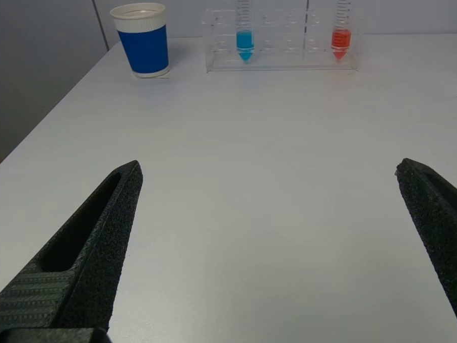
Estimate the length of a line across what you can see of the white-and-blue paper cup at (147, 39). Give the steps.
Physical size ≈ 6.4 cm
Edge pixels: (121, 41), (167, 38)
Size in the image = √((167 - 121)² + (41 - 38)²) = 46 px
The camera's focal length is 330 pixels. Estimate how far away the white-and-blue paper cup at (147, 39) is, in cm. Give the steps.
Distance from the camera = focal length × physical size / size in the image = 330 × 6.4 / 46 = 45.9 cm
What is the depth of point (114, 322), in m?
0.217
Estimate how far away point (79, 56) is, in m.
0.713
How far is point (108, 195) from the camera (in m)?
0.099
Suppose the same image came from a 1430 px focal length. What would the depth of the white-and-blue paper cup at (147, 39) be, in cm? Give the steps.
Distance from the camera = focal length × physical size / size in the image = 1430 × 6.4 / 46 = 199.0 cm
